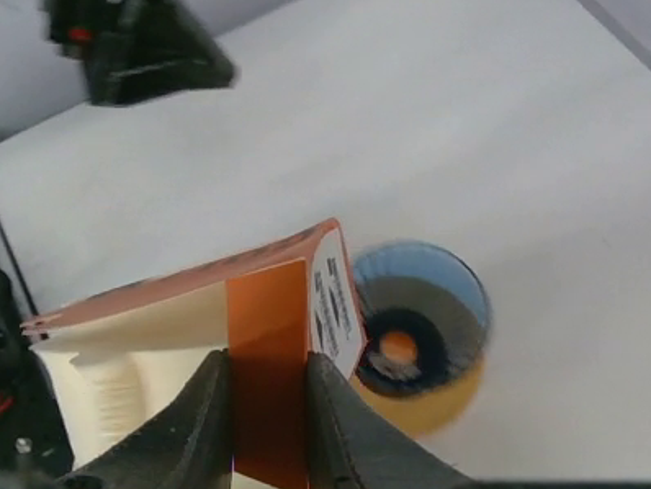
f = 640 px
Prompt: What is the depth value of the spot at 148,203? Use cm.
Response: From where the picture was taken, the spot at 148,203 is about 67.8 cm away.

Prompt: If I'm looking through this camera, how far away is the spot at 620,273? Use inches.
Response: Along the camera's viewing axis, the spot at 620,273 is 24.8 in out.

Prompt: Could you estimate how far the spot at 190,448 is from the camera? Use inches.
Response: The spot at 190,448 lies at roughly 3.4 in from the camera.

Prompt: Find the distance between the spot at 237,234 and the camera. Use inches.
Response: In camera coordinates, the spot at 237,234 has a depth of 25.9 in.

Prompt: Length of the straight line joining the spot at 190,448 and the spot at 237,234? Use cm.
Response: A straight line from the spot at 190,448 to the spot at 237,234 would be 57.8 cm long.

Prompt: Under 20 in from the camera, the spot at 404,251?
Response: Yep.

